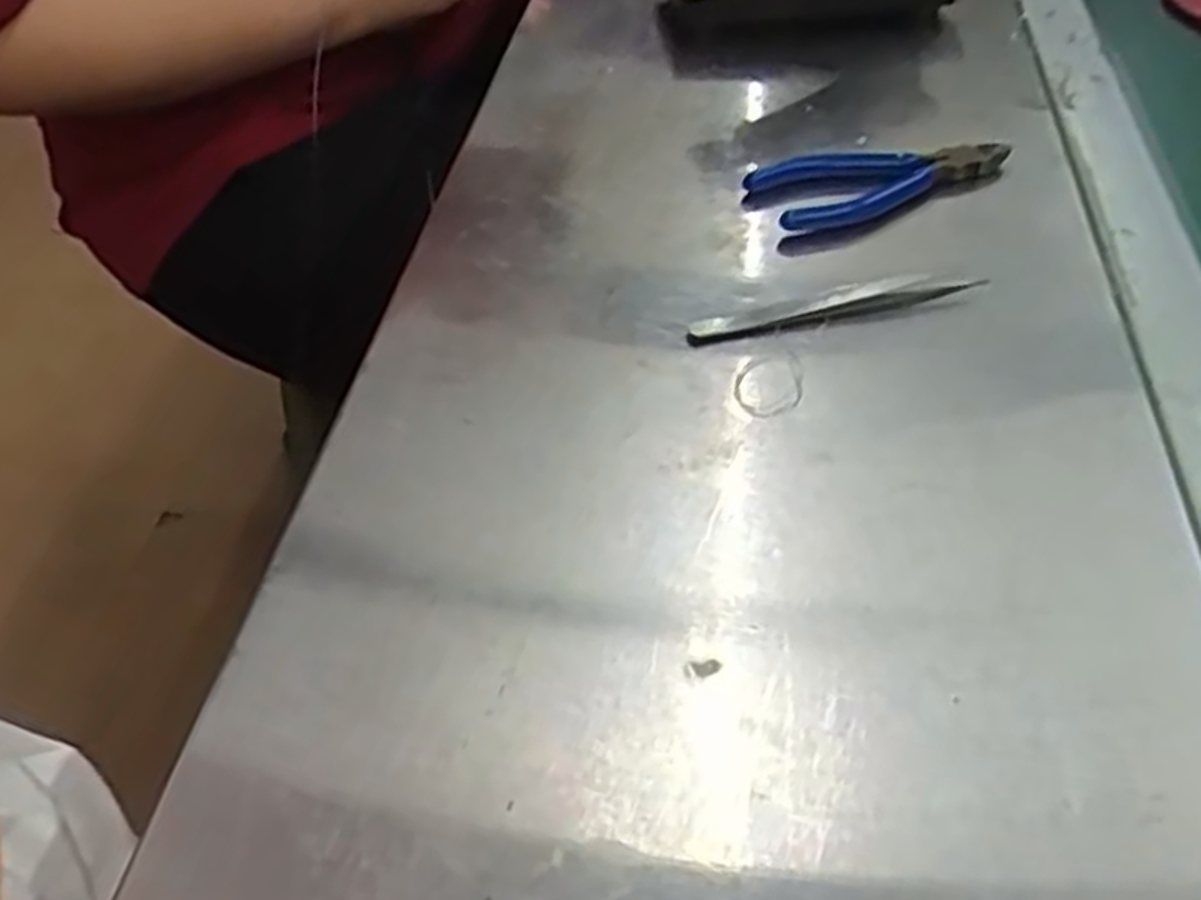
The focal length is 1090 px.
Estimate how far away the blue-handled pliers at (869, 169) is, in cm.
52.4
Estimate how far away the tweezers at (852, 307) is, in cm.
45.5
